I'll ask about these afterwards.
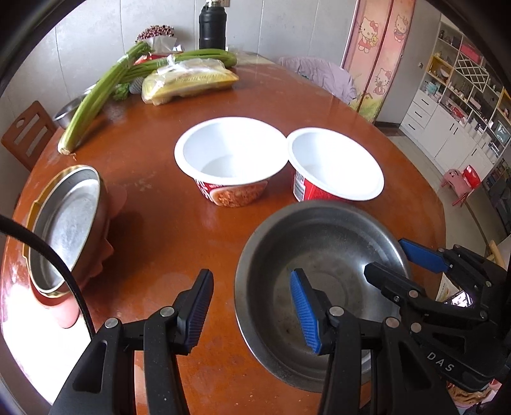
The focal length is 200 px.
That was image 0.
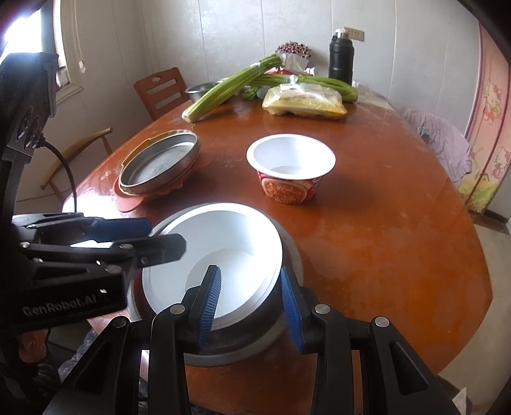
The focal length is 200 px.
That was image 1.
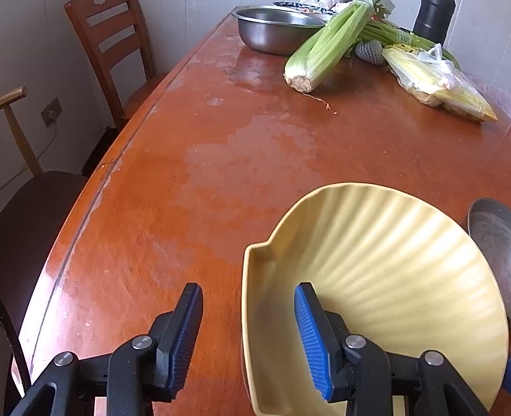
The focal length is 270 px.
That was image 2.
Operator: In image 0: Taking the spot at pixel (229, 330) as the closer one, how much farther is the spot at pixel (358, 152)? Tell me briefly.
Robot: Something like 5.7 centimetres.
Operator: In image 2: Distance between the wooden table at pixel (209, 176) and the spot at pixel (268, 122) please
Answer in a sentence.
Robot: They're about 9.4 centimetres apart.
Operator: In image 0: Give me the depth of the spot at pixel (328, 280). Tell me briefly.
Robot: Somewhere near 16.1 centimetres.
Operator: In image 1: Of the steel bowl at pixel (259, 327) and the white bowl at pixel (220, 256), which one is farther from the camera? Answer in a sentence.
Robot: The white bowl is more distant.
